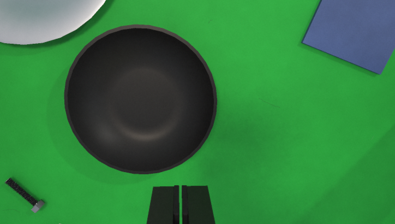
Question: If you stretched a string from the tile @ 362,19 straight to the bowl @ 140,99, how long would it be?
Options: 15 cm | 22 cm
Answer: 22 cm

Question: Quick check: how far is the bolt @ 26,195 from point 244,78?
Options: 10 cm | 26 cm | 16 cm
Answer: 26 cm

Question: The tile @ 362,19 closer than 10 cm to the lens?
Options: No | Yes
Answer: No

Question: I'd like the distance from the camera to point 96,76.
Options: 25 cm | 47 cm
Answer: 25 cm

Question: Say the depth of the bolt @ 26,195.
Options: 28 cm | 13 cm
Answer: 28 cm

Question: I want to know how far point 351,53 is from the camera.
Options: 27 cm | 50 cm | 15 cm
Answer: 27 cm

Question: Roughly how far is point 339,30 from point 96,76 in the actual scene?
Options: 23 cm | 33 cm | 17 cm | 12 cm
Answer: 23 cm

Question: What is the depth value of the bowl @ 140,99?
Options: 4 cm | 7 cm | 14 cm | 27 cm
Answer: 27 cm

